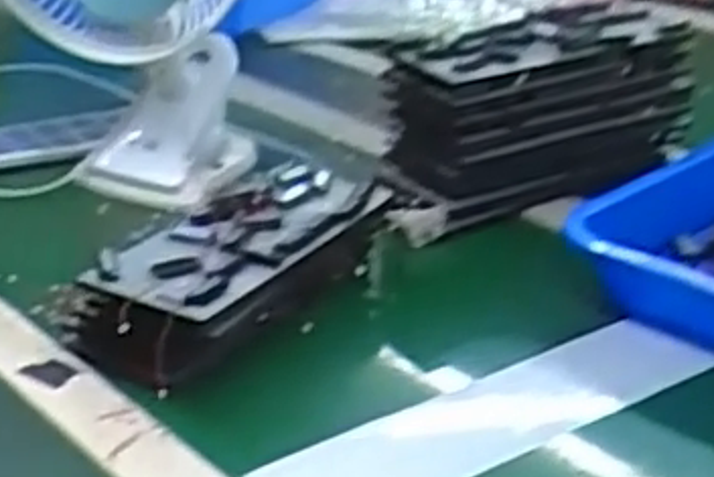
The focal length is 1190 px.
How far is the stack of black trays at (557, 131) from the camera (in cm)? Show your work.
Edges: (384, 157), (695, 86)
Real size ≈ 21.3 cm
Apparent size = √((695 - 384)² + (157 - 86)²) = 319 px
Depth = focal length × real size / apparent size = 1190 × 21.3 / 319 = 79.5 cm
